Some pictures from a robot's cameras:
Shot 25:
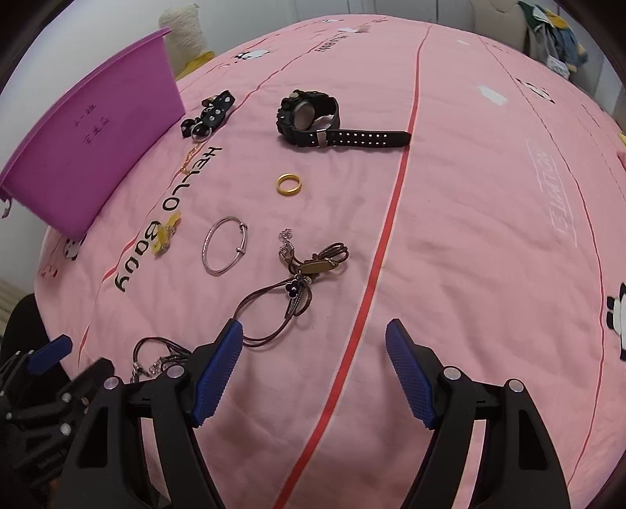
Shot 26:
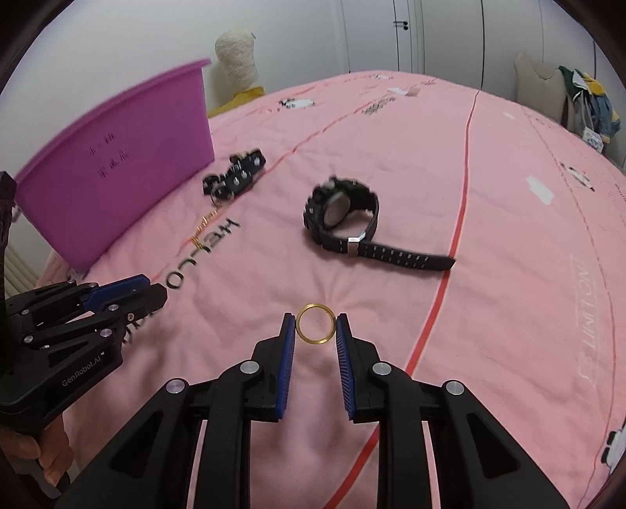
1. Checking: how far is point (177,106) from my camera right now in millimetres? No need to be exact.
236
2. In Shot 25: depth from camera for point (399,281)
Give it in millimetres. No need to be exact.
145
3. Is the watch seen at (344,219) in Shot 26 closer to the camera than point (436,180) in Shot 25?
no
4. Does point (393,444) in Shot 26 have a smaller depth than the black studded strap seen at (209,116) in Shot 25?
yes
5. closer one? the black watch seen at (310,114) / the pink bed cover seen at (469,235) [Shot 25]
pink bed cover
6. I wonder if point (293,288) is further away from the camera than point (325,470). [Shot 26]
yes
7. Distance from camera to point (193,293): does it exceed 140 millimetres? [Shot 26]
yes
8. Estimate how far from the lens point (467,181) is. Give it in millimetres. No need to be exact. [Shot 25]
171
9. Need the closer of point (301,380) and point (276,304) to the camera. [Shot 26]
point (301,380)
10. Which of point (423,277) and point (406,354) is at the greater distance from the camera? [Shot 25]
point (423,277)
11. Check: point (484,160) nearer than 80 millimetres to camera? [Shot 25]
no
